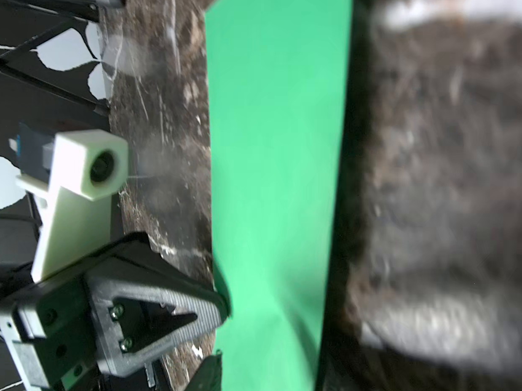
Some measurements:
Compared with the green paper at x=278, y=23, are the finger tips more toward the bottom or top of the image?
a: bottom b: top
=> a
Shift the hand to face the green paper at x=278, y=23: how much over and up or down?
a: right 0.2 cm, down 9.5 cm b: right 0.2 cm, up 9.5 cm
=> b
